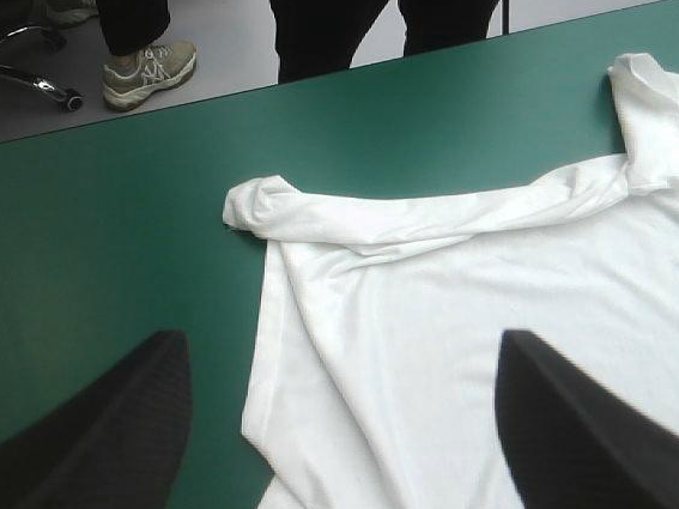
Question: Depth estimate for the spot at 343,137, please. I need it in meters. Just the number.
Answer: 0.60

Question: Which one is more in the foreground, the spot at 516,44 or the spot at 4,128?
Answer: spot at 516,44

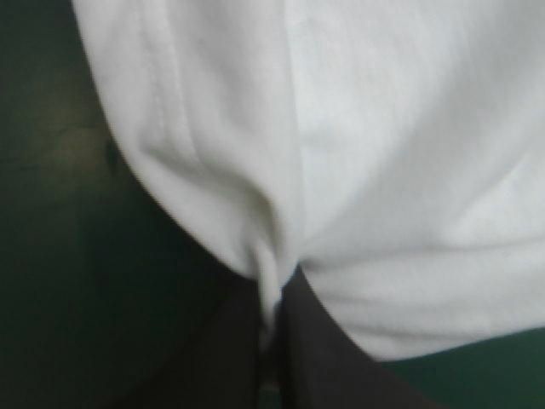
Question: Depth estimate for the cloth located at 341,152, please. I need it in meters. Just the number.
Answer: 0.11

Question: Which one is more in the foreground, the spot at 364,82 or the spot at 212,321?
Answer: spot at 212,321

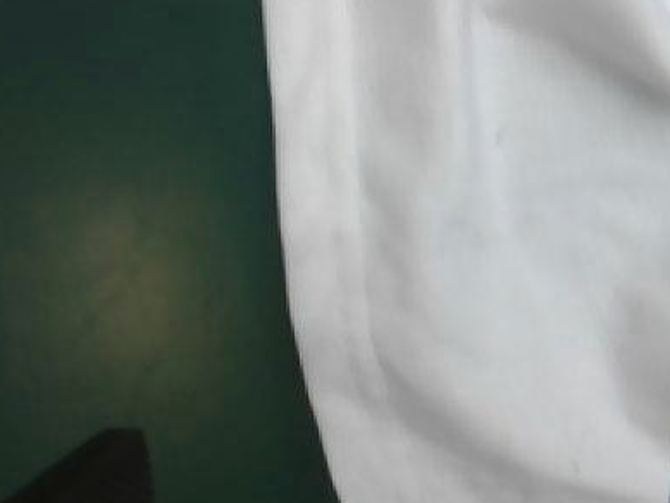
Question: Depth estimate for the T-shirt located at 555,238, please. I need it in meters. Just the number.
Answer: 0.22

